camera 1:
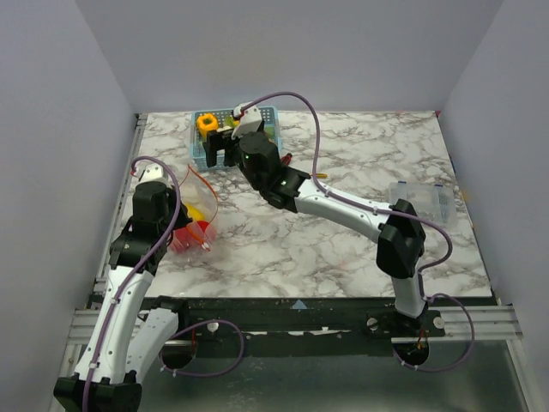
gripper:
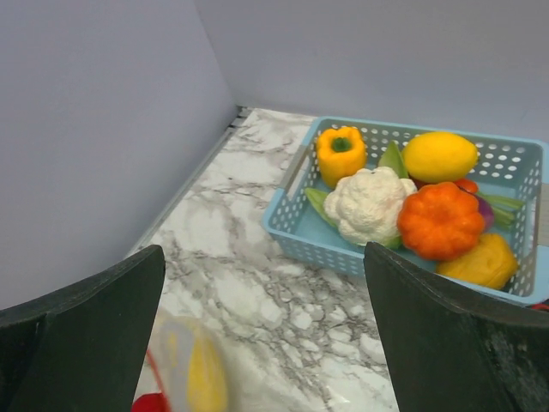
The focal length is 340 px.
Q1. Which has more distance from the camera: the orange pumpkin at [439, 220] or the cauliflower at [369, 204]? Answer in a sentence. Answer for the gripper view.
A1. Between the cauliflower at [369, 204] and the orange pumpkin at [439, 220], the greater distance from the camera belongs to the cauliflower.

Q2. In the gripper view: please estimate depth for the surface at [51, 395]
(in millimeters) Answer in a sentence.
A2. The distance from the camera to the surface at [51, 395] is 74 mm.

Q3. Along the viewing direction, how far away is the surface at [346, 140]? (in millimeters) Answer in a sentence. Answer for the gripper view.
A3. Along the camera's viewing axis, the surface at [346, 140] is 469 mm out.

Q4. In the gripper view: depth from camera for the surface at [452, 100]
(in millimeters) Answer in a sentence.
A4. Measured from the camera, the surface at [452, 100] is 484 mm away.

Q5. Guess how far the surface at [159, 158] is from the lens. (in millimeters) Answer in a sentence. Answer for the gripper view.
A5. Looking through the camera, the surface at [159, 158] is about 600 mm away.

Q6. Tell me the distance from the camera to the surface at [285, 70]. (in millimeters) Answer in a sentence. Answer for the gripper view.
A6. Seen from the camera, the surface at [285, 70] lies at a depth of 595 mm.

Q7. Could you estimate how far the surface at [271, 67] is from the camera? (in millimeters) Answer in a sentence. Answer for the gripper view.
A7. Seen from the camera, the surface at [271, 67] lies at a depth of 607 mm.

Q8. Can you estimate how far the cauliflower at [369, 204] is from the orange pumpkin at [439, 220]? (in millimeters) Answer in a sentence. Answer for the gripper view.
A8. The orange pumpkin at [439, 220] and the cauliflower at [369, 204] are 86 mm apart.

